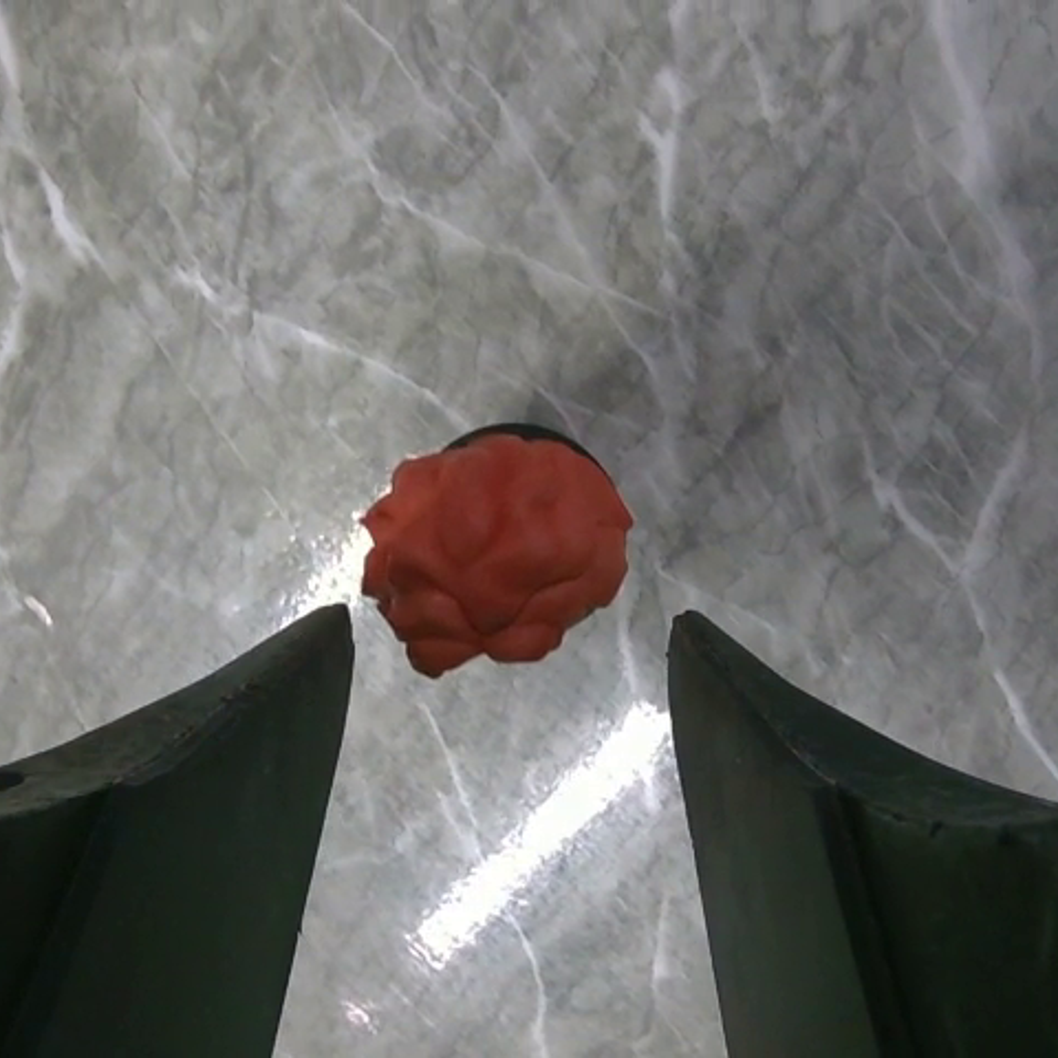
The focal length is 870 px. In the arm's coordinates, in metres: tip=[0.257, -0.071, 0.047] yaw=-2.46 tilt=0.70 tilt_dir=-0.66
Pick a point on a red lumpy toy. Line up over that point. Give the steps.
Red lumpy toy: pixel (497, 552)
Where the gripper would land: (504, 632)
Offset right in the picture ≈ 0.002 m
Offset up in the picture ≈ 0.019 m
Picture right, in the arm's axes = (cos(yaw), sin(yaw)) = (cos(-2.46), sin(-2.46)) = (-0.777, -0.630)
Picture up, in the arm's axes = (-sin(yaw), cos(yaw)) = (0.630, -0.777)
Move = offset right × picture right + offset up × picture up = 0.002 × (-0.777, -0.630) + 0.019 × (0.630, -0.777) = (0.010, -0.016) m
Target = tip + move = (0.257, -0.071) + (0.010, -0.016) = (0.267, -0.087) m
Length of the move = √(0.010² + (-0.016)²) = 0.019 m
Lined up to begin with (within 0.02 m)? 0.019 < 0.02, so yes
